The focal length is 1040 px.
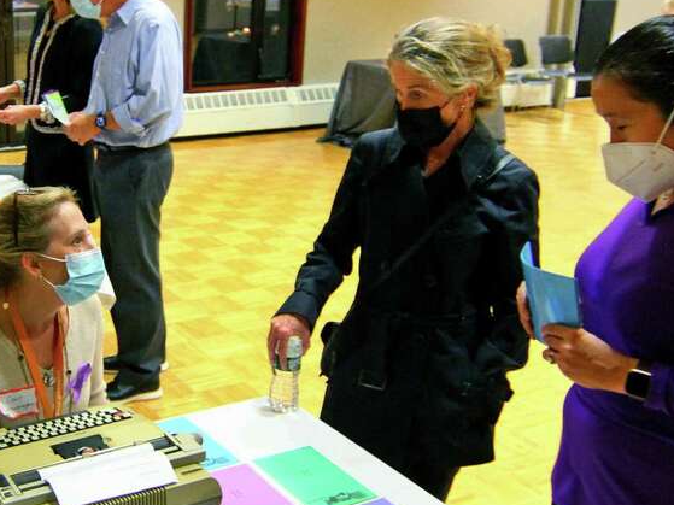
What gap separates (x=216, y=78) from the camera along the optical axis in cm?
999

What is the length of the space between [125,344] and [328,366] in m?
2.04

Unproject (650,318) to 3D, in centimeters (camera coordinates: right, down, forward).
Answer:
(49, 11, 167)

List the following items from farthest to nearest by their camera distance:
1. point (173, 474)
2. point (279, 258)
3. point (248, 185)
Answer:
point (248, 185)
point (279, 258)
point (173, 474)

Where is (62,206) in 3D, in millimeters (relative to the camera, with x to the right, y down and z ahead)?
(-625, -104, 2325)

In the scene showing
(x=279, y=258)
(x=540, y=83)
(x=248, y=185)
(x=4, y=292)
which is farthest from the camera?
(x=540, y=83)

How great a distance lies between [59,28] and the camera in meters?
4.42

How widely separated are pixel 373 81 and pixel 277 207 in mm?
2585

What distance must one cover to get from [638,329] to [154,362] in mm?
2863

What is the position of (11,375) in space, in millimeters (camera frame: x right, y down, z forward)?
(-710, 268, 2207)

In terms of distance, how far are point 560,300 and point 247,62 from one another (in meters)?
8.80

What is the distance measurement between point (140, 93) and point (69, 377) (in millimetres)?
1878

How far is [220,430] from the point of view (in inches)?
87.1

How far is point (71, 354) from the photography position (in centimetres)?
234

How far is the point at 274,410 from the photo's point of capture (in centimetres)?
231

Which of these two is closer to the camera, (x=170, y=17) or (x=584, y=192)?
(x=170, y=17)

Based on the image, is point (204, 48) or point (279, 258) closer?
point (279, 258)

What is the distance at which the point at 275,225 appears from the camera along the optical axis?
6872mm

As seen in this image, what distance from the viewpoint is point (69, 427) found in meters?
1.88

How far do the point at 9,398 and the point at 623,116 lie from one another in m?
1.36

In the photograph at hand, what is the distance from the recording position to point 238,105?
9.95 meters

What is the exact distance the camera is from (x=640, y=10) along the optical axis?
13362mm
